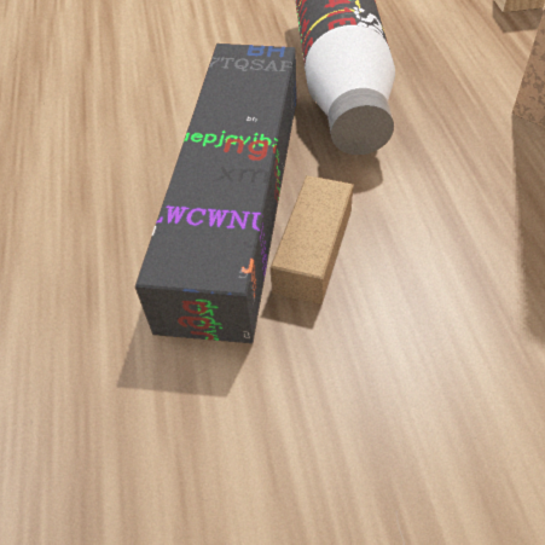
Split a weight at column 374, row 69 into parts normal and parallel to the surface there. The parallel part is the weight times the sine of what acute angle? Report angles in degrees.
35
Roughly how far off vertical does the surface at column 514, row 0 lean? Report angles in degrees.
0
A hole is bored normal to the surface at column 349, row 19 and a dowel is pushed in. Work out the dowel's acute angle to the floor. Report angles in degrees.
88
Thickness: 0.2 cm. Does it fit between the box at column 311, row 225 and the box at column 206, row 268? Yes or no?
yes
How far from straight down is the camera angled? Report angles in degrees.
37
